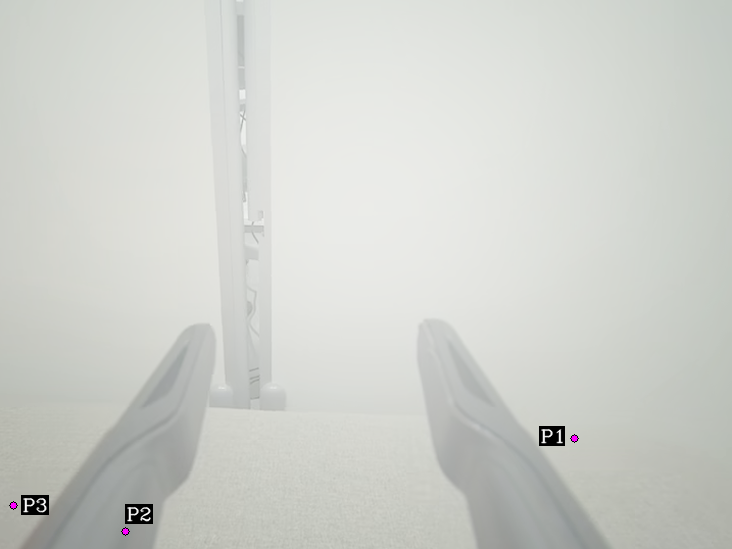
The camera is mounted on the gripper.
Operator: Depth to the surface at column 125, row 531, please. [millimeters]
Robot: 64 mm
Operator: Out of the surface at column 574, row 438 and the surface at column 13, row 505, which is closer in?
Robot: The surface at column 13, row 505
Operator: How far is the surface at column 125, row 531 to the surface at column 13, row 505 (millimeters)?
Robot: 320 mm
